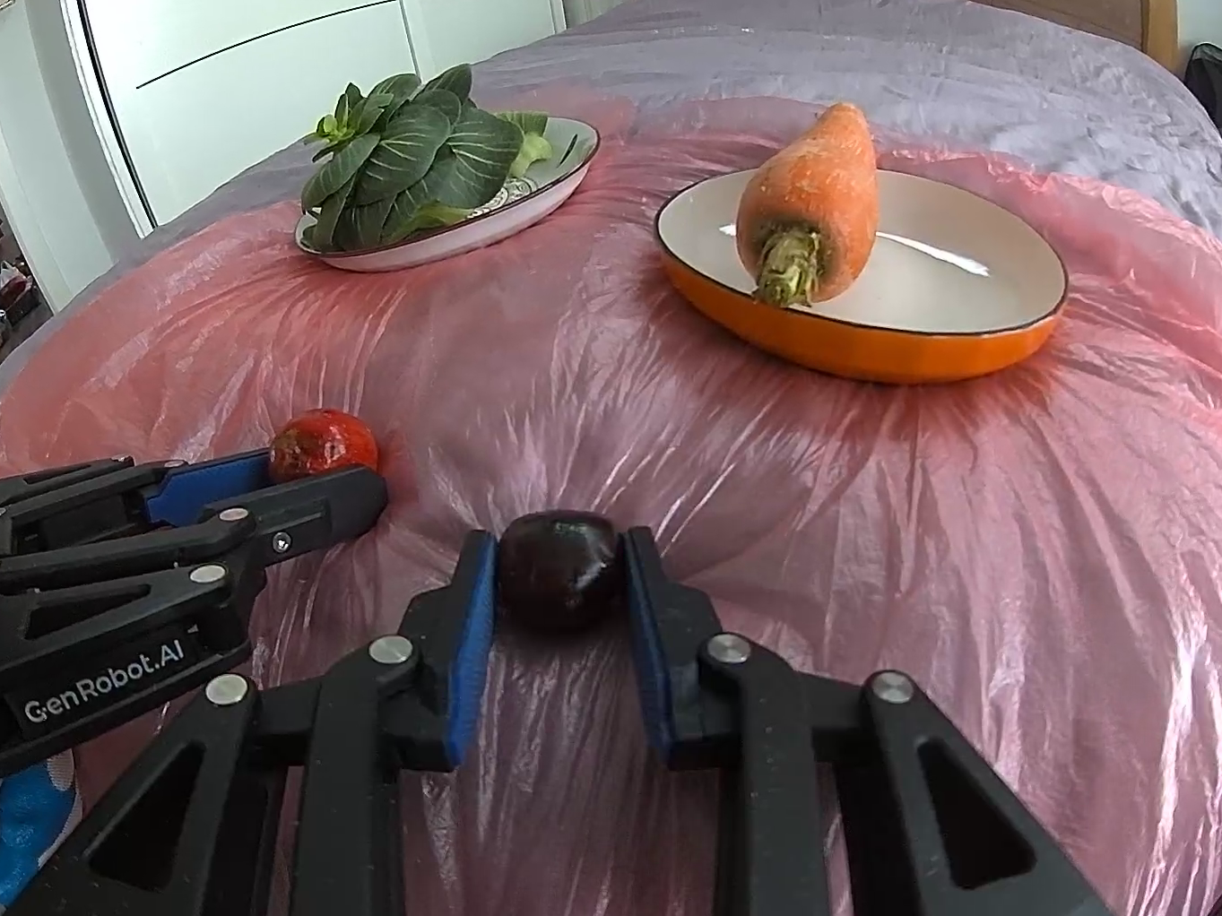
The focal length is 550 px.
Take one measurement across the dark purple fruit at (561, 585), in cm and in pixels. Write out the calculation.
Physical span ≈ 2.6 cm
Edges: (561, 510), (561, 634)
Apparent span = 634 - 510 = 124 px
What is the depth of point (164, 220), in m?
0.743
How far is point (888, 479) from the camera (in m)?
0.112
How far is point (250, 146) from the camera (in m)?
0.837
